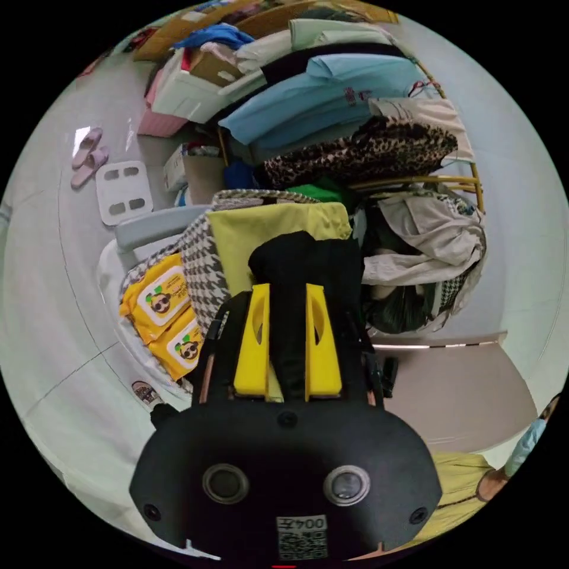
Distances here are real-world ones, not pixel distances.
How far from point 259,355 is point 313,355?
2.5 centimetres

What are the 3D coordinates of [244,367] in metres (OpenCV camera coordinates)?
(-0.019, 0.034, 0.068)

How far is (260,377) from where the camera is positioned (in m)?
0.065

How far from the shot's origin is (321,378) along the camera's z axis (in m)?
0.065

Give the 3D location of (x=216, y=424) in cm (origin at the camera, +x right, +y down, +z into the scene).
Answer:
(-2.5, 4.5, 4.3)

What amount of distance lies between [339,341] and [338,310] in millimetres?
23

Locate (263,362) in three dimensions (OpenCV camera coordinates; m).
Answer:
(-0.011, 0.032, 0.071)

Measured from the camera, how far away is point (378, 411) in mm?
47

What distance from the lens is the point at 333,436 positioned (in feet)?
0.134

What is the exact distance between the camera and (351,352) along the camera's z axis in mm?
75

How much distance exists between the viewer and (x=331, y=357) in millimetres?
73

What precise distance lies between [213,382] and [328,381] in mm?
49

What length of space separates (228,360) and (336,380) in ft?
0.162

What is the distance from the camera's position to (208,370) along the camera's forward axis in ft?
0.216

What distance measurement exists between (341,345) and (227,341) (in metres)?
0.057

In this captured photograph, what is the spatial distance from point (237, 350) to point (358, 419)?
2.34 inches

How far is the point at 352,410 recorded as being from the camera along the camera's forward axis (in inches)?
1.87

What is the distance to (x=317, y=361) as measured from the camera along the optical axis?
0.235 feet
